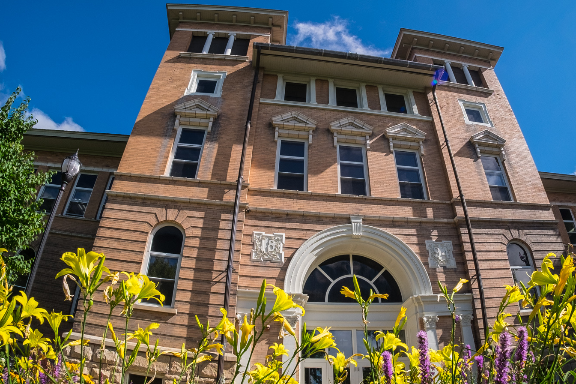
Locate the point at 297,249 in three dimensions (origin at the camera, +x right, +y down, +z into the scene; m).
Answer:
(0.38, 1.66, 11.66)

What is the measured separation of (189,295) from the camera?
1110 centimetres

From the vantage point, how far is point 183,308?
10961 mm

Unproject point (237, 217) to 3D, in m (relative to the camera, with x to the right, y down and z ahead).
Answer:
(-1.40, 0.71, 11.82)

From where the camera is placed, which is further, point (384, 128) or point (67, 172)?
point (384, 128)

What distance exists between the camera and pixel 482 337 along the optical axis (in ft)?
36.7

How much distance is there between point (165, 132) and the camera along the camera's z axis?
1392cm

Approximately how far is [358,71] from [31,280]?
1260cm

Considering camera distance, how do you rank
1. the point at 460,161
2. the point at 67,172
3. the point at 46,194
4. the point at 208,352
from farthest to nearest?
the point at 46,194
the point at 460,161
the point at 67,172
the point at 208,352

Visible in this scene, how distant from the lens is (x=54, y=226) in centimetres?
1681

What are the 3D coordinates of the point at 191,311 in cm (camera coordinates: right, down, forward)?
(-247, 314, 1088)

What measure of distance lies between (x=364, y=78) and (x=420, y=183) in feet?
16.8

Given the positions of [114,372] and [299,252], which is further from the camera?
[299,252]

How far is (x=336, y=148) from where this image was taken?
1392cm

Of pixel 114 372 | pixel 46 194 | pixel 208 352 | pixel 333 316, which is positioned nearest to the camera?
pixel 114 372

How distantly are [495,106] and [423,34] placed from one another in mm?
4688

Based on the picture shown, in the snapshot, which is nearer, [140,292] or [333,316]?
[140,292]

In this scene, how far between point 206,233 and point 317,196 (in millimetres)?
3595

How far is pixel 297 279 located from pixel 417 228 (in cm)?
430

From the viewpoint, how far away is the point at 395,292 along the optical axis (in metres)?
12.3

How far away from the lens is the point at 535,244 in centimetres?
1243

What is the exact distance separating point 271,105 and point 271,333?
8208 mm

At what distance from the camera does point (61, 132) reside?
18498 mm
